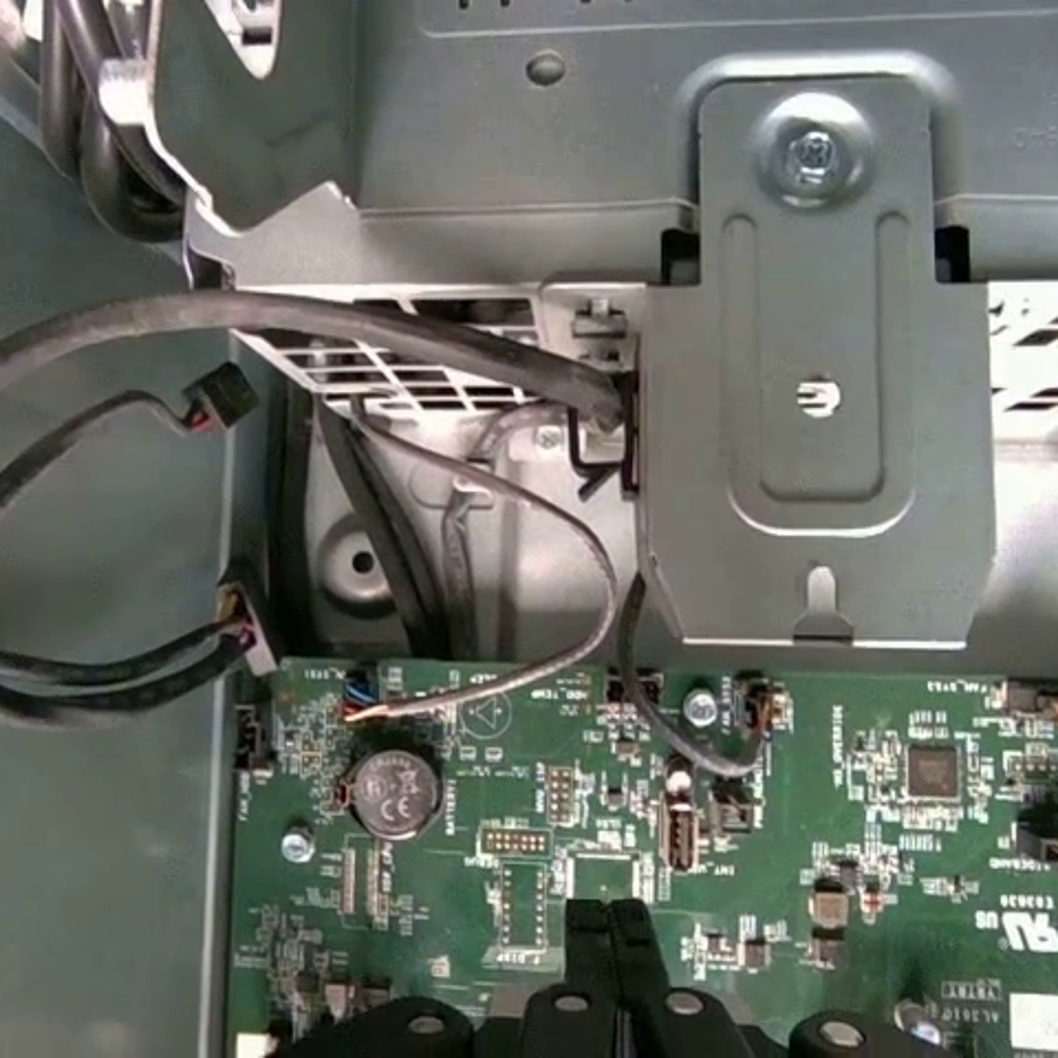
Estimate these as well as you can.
[request] Looking at this photo, is the motherboard or the grey metal bracket located at (818, 446) farther from where the picture was taken? Answer in a sentence.
[reply] Of the motherboard and the grey metal bracket located at (818, 446), the one sitting further away is the motherboard.
[request] In this image, is the grey metal bracket located at (818, 446) narrower than 4 inches? Write 1 for yes and 0 for no.
[reply] 1
[request] Longest visible extent of the grey metal bracket located at (818, 446), in inches? Answer in a sentence.
[reply] At its longest, the grey metal bracket located at (818, 446) measures roughly 3.2 inches.
